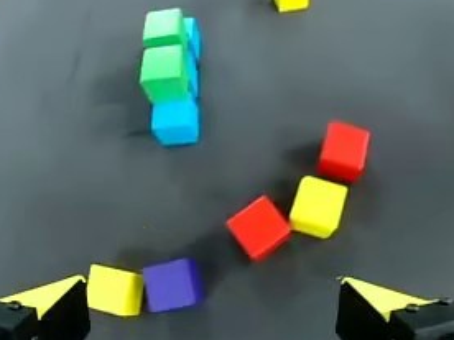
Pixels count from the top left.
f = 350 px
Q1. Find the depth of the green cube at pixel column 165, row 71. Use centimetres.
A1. around 24 centimetres

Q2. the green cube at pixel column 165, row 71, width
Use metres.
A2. around 0.03 metres

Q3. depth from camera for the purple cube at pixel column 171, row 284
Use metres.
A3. around 0.21 metres

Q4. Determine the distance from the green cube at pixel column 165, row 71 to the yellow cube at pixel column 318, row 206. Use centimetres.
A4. around 14 centimetres

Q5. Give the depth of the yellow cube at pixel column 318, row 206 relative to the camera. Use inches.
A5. around 8 inches

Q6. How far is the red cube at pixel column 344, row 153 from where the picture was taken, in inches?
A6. around 9 inches

